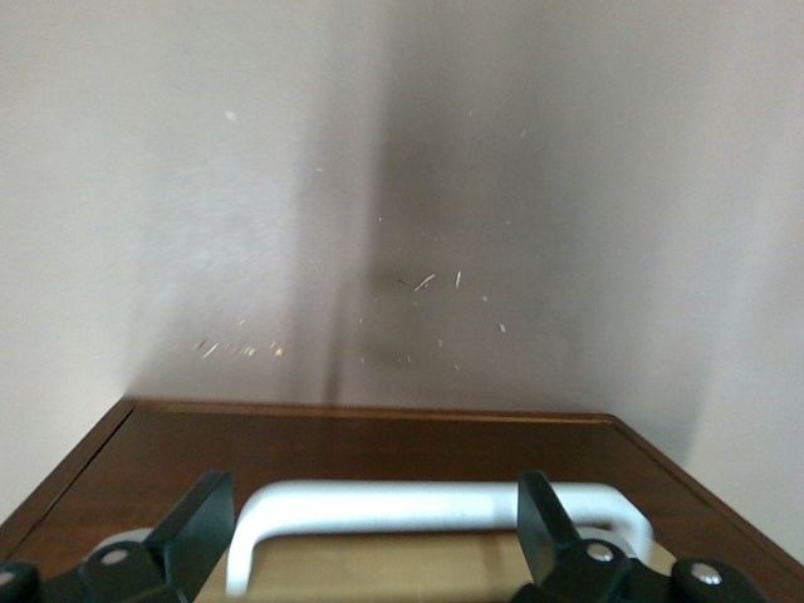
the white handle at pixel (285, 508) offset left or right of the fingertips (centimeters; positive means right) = -3.3
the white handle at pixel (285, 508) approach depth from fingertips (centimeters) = 0.8
